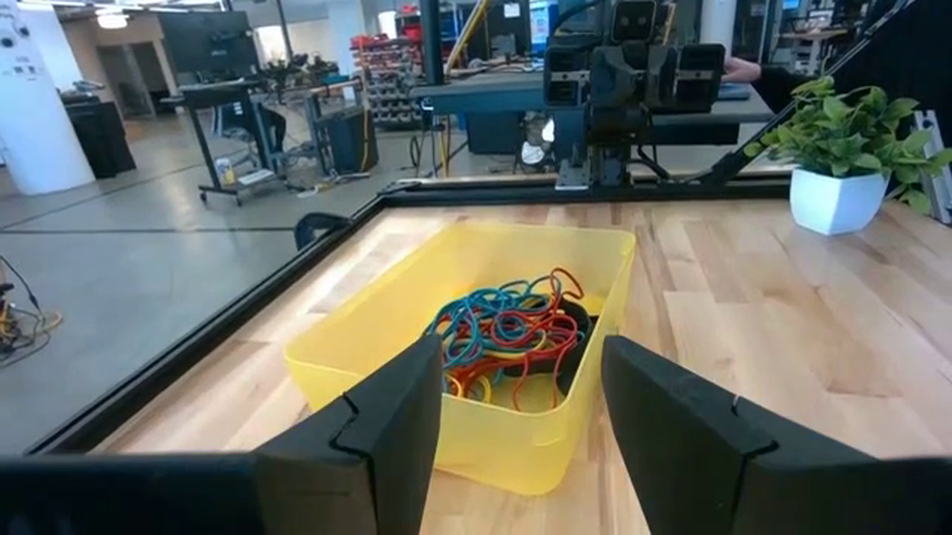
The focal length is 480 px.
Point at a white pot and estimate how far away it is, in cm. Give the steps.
Pixel: (835, 202)
Edges: (835, 234), (838, 178)
Span in the image = √((838 − 835)² + (234 − 178)²) = 56 px
Actual span ≈ 6.0 cm
Depth = focal length × actual span ÷ span in the image = 480 × 6.0 ÷ 56 = 51.4 cm
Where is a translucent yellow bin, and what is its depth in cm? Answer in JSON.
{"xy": [507, 448], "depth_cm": 24.0}
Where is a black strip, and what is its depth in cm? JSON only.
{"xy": [91, 425], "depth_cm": 30.4}
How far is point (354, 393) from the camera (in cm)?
7.6
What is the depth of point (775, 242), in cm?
49.2
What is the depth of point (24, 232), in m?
3.04
